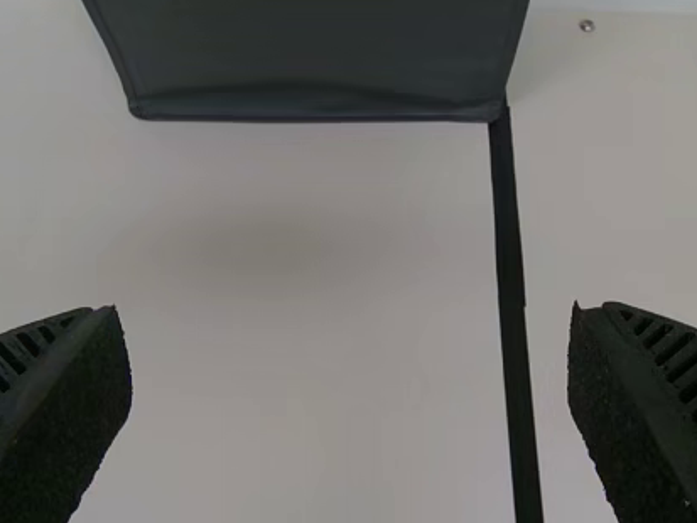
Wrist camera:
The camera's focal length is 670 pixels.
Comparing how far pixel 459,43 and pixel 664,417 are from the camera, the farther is pixel 459,43.
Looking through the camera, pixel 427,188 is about 508 mm away.
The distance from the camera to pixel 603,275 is 472 mm.
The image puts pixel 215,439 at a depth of 425 mm.
